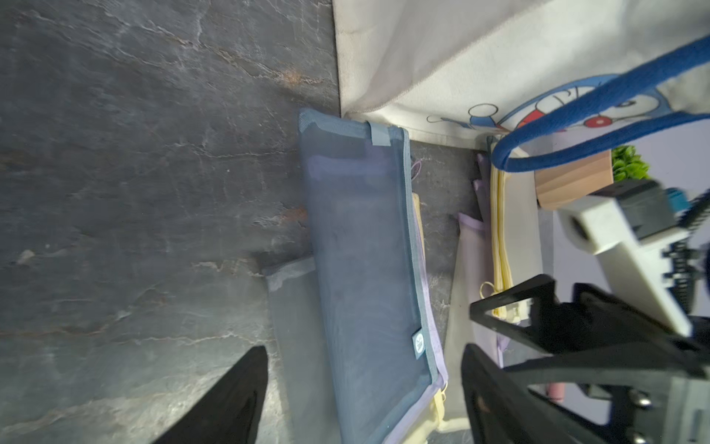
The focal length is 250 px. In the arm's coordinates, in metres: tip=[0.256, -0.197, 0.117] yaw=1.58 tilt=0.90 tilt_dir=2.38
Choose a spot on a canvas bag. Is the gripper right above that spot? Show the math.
Canvas bag: at (452, 70)
Where the gripper would land: (260, 312)
Error right in the picture ≈ 0.083 m
Error up in the picture ≈ 0.152 m
Picture right, in the arm's axes = (cos(yaw), sin(yaw)) = (cos(1.58), sin(1.58)) = (-0.009, 1.000)
Picture up, in the arm's axes = (-sin(yaw), cos(yaw)) = (-1.000, -0.009)
Move = error right × picture right + error up × picture up = 0.083 × (-0.009, 1.000) + 0.152 × (-1.000, -0.009) = (-0.153, 0.082) m
Goal = tip + move = (0.256, -0.197) + (-0.153, 0.082) = (0.103, -0.115) m
Length of the move = √((-0.153)² + 0.082²) = 0.174 m
Lined up (within 0.02 m)? 0.174 ≥ 0.02, so no
